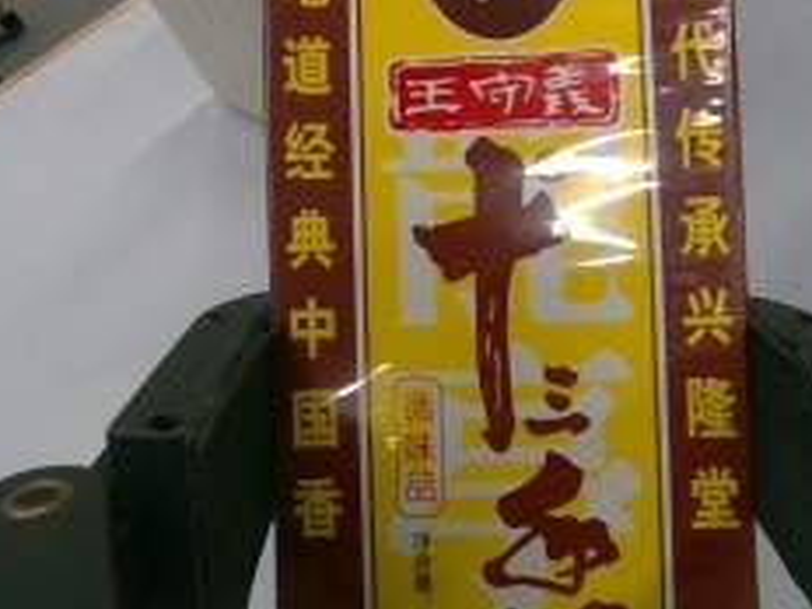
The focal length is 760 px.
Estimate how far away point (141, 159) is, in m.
0.311
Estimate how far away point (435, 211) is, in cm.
8.3
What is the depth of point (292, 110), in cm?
8.5
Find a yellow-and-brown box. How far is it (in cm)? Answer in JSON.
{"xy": [502, 103], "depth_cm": 8.3}
